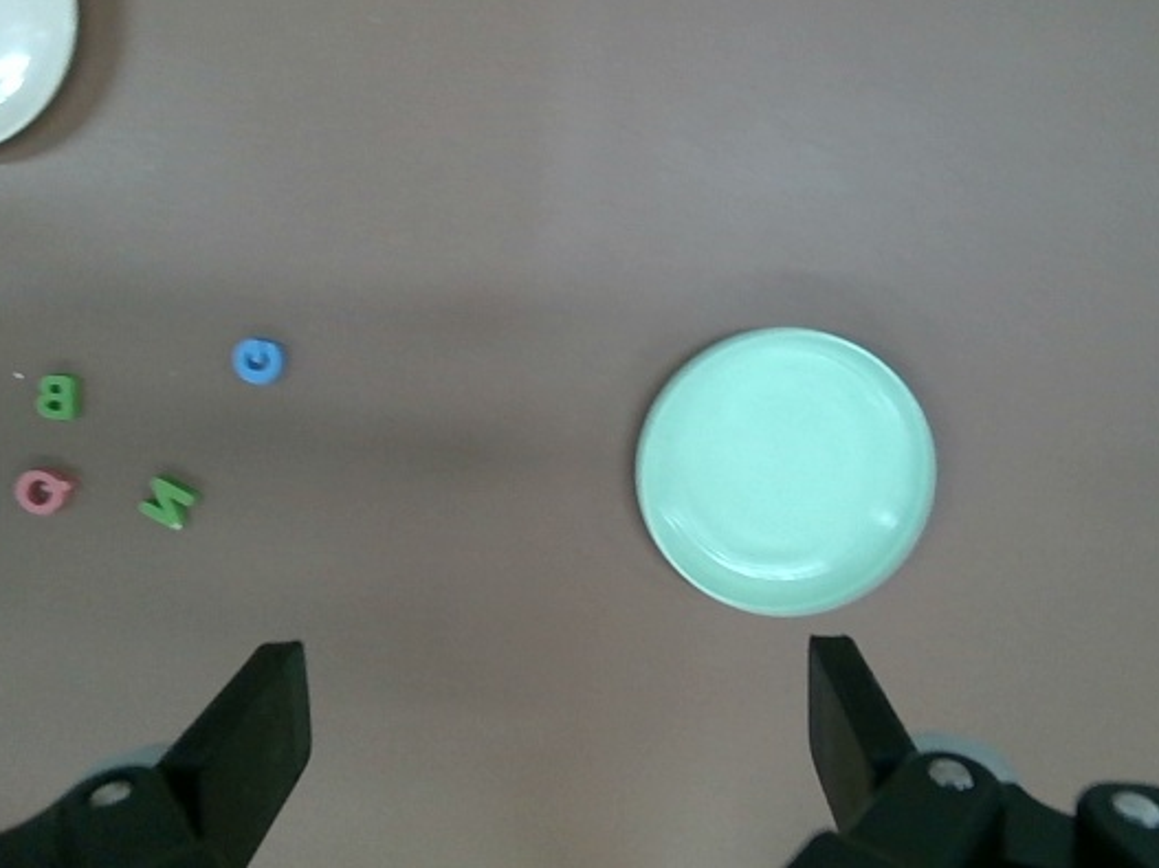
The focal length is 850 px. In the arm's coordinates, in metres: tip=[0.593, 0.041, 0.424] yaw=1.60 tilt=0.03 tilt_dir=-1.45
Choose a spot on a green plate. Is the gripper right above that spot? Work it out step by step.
Green plate: at (788, 469)
Going straight down, the gripper lands at: (610, 357)
Error right in the image ~ 0.123 m
Error up in the image ~ -0.080 m
Image right, in the arm's axes = (cos(yaw), sin(yaw)) = (cos(1.60), sin(1.60)) = (-0.029, 1.000)
Image up, in the arm's axes = (-sin(yaw), cos(yaw)) = (-1.000, -0.029)
Move = error right * image right + error up * image up = 0.123 * (-0.029, 1.000) + (-0.080) * (-1.000, -0.029) = (0.076, 0.125) m
New position = tip + move = (0.593, 0.041) + (0.076, 0.125) = (0.669, 0.166) m
Length of the move = sqrt(0.076**2 + 0.125**2) = 0.146 m
Lined up (within 0.02 m)? 0.146 >= 0.02, so no
